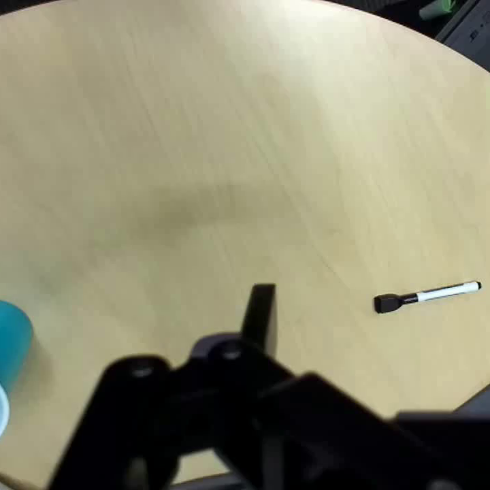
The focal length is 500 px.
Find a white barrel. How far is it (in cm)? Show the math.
Pixel: (448, 291)
Opposite edges: (417, 297), (479, 285)
Span in the image = √((479 − 417)² + (297 − 285)²) = 63 px
True span ≈ 7.4 cm
Depth = focal length × true span / span in the image = 500 × 7.4 / 63 = 58.7 cm
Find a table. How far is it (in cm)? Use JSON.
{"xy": [216, 136], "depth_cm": 45.0}
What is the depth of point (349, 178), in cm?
49.2
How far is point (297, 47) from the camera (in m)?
0.437
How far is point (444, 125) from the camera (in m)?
0.494
